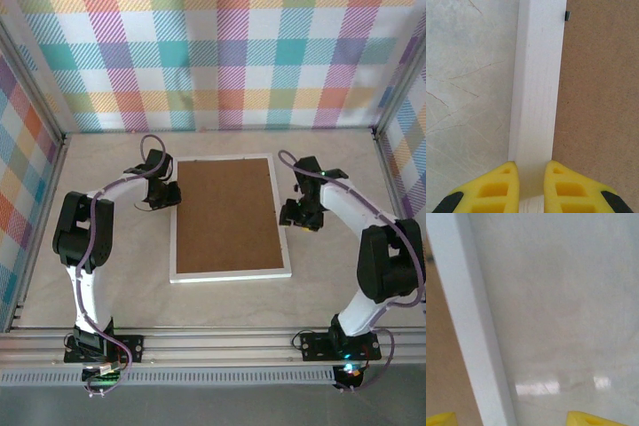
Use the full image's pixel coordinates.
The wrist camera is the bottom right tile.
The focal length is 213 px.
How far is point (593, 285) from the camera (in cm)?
13.4
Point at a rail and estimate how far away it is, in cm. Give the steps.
Position in the image: (474, 348)
Edges: (460, 346), (496, 336)
Size in the image = sqrt((496 - 460)**2 + (346 - 336)**2) = 37 px
Actual size ~ 2.6 cm
Distance = focal length * actual size / size in the image = 213 * 2.6 / 37 = 15.0 cm
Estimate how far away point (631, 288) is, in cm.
13.1
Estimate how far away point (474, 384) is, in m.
0.154
